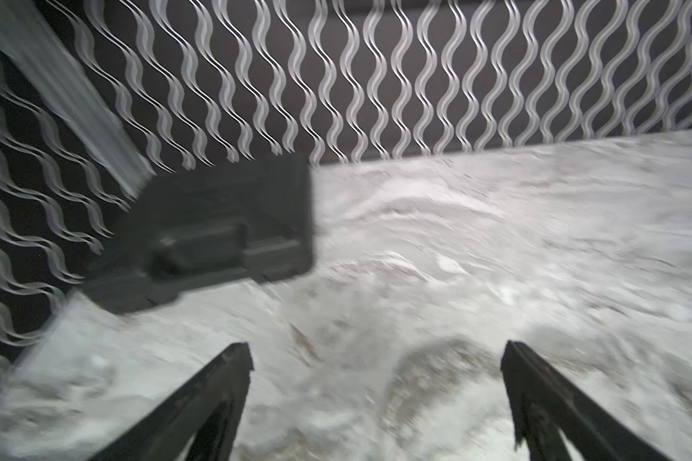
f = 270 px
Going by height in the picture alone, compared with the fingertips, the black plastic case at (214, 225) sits higher.
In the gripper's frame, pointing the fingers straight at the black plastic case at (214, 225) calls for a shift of 20.0 cm left and 7.7 cm down.
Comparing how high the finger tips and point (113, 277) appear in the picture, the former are lower.
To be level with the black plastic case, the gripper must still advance 22.2 cm.
